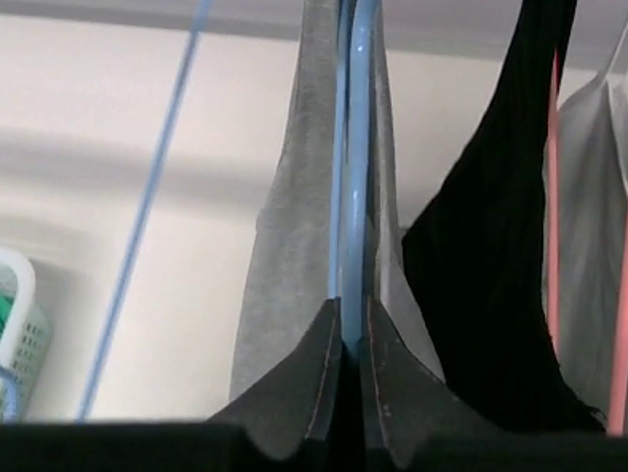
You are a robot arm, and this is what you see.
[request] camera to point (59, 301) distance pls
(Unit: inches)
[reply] 23.7 in
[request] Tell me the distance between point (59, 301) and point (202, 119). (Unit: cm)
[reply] 22.9 cm
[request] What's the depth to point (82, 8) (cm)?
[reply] 75.1 cm
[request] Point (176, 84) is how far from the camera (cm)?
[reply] 67.1 cm
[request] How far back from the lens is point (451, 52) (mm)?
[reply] 655 mm
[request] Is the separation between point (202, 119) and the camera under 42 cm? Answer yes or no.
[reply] no
